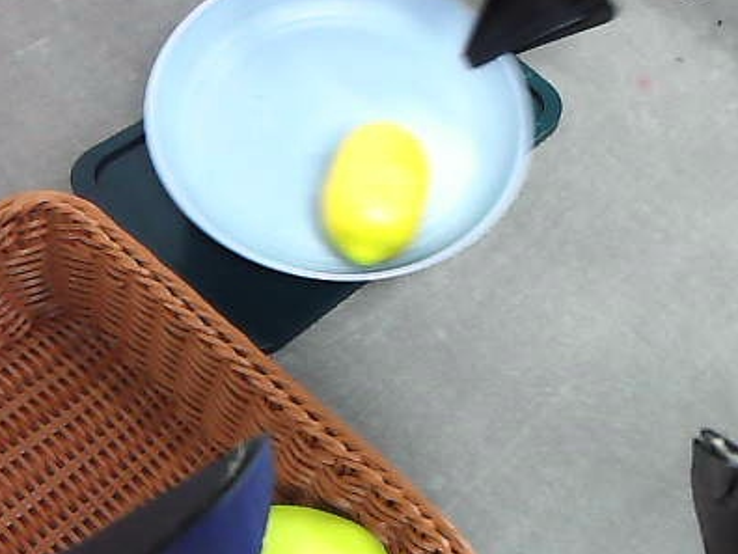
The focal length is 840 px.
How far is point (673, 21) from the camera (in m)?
0.61
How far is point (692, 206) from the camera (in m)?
0.53
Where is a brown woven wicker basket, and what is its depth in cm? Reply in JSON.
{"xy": [45, 401], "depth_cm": 40.8}
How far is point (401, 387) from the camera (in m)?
0.45
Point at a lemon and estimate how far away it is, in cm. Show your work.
Pixel: (375, 191)
Opposite edges: (327, 178), (427, 209)
Apparent size = sqrt((427 - 327)^2 + (209 - 178)^2) = 105 px
Actual size: about 5.7 cm
Distance from the camera = focal length * actual size / apparent size = 840 * 5.7 / 105 = 45.6 cm
